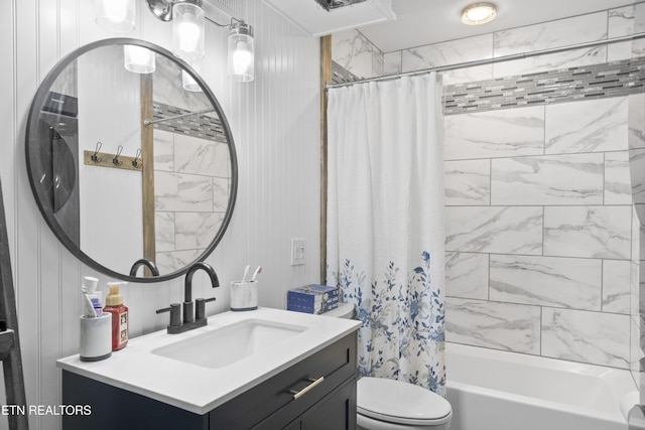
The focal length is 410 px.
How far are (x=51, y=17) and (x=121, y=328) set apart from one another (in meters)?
0.85

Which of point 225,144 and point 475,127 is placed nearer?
point 225,144

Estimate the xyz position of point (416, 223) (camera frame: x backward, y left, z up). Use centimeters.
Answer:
(-205, -47, -4)

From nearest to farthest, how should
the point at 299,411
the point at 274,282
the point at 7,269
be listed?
the point at 7,269 → the point at 299,411 → the point at 274,282

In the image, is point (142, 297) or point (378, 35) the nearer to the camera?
point (142, 297)

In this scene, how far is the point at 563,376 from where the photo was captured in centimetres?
242

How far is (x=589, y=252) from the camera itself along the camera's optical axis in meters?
2.49

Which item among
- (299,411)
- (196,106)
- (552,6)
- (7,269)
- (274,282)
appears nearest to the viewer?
(7,269)

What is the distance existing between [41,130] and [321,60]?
161 cm

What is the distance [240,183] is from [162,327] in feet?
2.12

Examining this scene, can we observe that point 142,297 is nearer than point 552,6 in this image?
Yes

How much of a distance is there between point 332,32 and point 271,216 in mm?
1049

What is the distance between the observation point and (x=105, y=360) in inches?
42.1

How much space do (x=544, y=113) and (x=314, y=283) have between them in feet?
5.89

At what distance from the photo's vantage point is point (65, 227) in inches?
43.5

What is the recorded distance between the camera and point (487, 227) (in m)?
2.78

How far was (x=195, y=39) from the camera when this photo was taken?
1.33 m

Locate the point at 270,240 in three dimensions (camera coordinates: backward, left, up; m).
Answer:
(-1.93, 0.24, -0.12)

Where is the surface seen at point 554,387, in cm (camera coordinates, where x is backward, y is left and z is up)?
(-243, -136, -101)

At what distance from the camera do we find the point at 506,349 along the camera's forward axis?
2.71m

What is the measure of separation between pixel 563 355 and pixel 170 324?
7.79 ft

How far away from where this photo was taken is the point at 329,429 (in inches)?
51.8

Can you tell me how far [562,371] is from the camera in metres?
2.43
